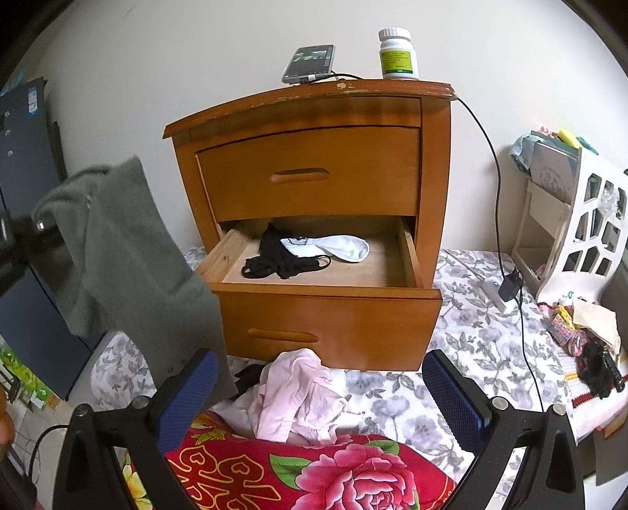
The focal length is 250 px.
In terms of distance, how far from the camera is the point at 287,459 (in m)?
0.19

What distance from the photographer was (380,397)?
1.268 feet

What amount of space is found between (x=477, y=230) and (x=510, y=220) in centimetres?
14.4

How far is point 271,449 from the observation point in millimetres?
205

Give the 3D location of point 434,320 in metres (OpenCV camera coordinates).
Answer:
(0.134, 0.071, 0.244)

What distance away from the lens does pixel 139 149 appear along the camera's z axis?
79.5cm

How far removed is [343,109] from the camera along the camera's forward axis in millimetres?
311

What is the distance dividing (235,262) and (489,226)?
801 millimetres

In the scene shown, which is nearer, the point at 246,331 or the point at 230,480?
the point at 230,480

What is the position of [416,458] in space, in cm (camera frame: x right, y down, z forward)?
(12.8, 24.9, 20.7)

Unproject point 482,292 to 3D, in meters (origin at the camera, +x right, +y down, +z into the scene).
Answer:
(0.464, 0.093, 0.557)

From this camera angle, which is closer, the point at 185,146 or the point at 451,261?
the point at 185,146

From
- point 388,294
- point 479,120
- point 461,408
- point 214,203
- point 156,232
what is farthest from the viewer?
point 479,120

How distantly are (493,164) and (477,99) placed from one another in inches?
8.34

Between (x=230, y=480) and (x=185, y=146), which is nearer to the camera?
(x=230, y=480)

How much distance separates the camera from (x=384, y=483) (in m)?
0.16

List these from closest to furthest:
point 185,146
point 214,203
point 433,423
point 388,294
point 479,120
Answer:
point 388,294 → point 433,423 → point 185,146 → point 214,203 → point 479,120

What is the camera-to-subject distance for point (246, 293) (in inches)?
10.90

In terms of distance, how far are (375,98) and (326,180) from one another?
15.4 cm

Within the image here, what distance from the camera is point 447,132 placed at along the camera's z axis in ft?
0.95

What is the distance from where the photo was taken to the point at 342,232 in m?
0.55

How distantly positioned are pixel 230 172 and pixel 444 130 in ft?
1.16

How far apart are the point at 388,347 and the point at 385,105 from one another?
0.33 metres
